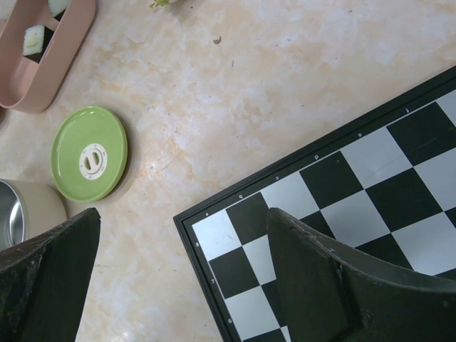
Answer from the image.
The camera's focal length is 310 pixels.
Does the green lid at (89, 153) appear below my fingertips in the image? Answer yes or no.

No.

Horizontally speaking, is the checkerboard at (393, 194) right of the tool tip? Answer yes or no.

yes

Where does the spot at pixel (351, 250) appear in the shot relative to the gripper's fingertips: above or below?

The spot at pixel (351, 250) appears below the gripper's fingertips in the shot.

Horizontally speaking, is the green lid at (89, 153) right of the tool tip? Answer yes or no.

no

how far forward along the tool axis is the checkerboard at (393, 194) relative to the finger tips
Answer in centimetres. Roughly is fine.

5 cm or so.

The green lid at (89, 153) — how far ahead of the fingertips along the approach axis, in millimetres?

Something like 174 mm.

